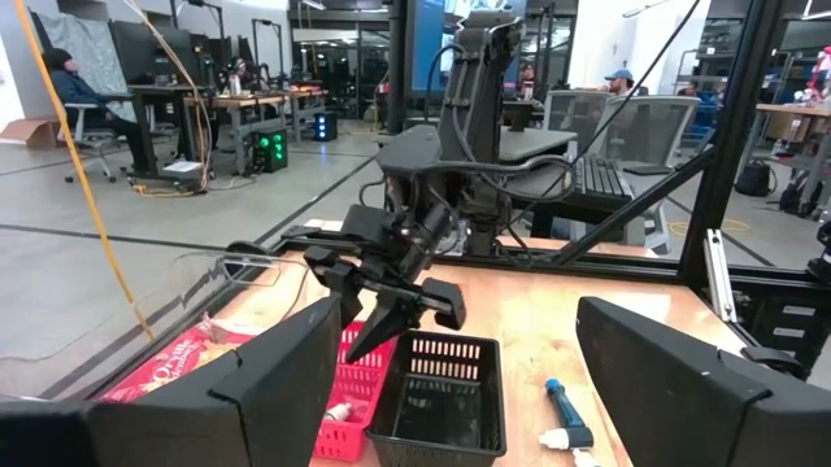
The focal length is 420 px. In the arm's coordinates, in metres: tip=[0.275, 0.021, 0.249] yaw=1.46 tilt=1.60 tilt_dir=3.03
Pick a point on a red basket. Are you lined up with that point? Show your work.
Red basket: pixel (359, 376)
Going straight down, the gripper lands: below the picture
Gap right in the picture ≈ -0.070 m
Gap up in the picture ≈ 0.295 m
Picture right, in the arm's axes = (cos(yaw), sin(yaw)) = (cos(1.46), sin(1.46)) = (0.111, 0.994)
Picture up, in the arm's axes = (-sin(yaw), cos(yaw)) = (-0.994, 0.111)
Move = gap right × picture right + gap up × picture up = -0.070 × (0.111, 0.994) + 0.295 × (-0.994, 0.111) = (-0.301, -0.037) m
New position = tip + move = (0.275, 0.021) + (-0.301, -0.037) = (-0.026, -0.016) m
Distance to move = √((-0.301)² + (-0.037)²) = 0.303 m
Lined up (within 0.02 m)? 0.303 ≥ 0.02, so no
